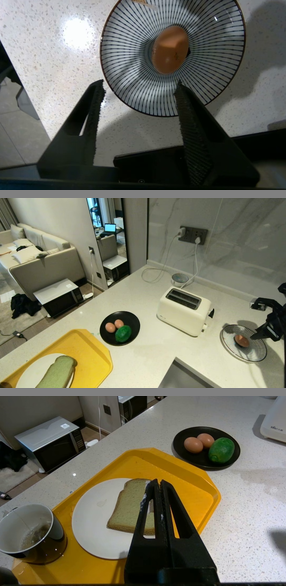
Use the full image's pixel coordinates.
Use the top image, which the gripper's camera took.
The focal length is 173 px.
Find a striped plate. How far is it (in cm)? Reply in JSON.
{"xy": [125, 53], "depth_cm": 24.6}
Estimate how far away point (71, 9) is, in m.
0.232
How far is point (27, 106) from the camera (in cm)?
91.5
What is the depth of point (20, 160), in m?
1.385
